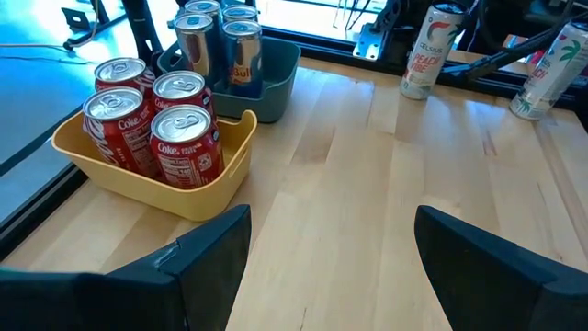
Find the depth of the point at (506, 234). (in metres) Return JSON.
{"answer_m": 0.367}
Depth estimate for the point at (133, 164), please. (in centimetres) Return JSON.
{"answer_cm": 31.7}
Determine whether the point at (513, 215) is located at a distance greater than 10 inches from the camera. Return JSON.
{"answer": true}
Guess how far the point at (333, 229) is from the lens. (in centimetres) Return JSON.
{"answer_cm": 35.7}
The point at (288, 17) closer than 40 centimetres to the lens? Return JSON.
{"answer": false}
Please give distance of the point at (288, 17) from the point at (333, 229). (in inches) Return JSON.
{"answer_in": 24.8}
